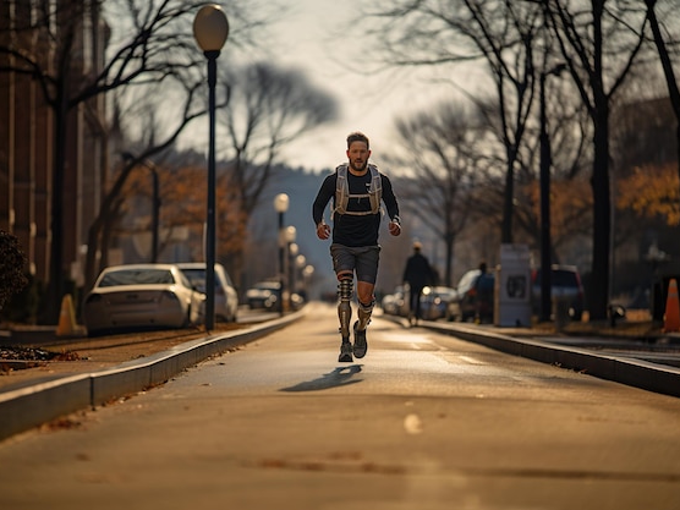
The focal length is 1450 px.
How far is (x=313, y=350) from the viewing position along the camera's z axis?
17.4 metres

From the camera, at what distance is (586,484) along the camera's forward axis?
630cm

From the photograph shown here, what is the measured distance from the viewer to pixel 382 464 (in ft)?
22.0

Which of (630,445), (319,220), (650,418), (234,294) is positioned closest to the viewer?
(630,445)

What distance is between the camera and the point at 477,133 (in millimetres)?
63359

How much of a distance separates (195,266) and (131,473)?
27.5 metres

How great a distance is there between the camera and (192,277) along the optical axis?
33304 mm

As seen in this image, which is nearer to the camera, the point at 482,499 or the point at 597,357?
the point at 482,499

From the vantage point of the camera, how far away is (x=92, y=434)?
26.0 ft

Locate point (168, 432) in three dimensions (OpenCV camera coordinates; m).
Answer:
(-0.94, 0.97, 7.97)

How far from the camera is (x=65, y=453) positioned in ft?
23.5

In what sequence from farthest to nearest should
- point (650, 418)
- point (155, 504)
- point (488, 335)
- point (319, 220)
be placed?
point (488, 335) > point (319, 220) > point (650, 418) > point (155, 504)

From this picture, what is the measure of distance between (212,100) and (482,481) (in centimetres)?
1738

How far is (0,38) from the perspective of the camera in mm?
38040

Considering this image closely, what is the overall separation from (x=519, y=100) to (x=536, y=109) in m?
14.0

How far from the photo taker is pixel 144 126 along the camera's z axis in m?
67.6

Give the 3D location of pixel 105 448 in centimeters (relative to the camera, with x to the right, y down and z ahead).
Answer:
(-118, 98, 733)

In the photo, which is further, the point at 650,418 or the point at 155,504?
the point at 650,418

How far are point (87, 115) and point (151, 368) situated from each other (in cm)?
5528

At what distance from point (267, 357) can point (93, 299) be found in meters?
9.48

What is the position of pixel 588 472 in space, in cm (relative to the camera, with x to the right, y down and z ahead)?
(114, 99, 662)

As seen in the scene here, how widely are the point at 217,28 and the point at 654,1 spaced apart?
378 inches

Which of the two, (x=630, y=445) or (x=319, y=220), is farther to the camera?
(x=319, y=220)
